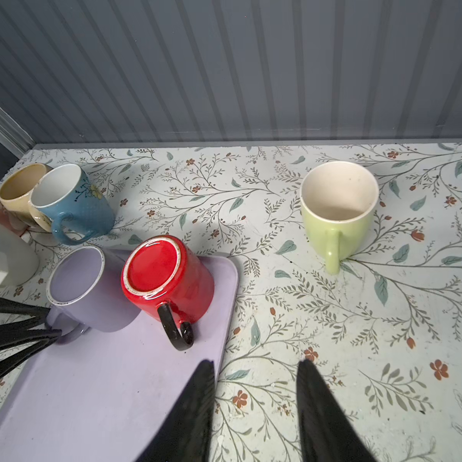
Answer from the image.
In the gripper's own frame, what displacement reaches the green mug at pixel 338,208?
right 4.5 inches, down 2.1 inches and forward 10.3 inches
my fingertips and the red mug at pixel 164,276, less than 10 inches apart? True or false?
true
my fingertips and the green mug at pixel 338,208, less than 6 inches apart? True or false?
false
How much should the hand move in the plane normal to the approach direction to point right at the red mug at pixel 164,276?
left 3.8 inches and down 3.4 inches
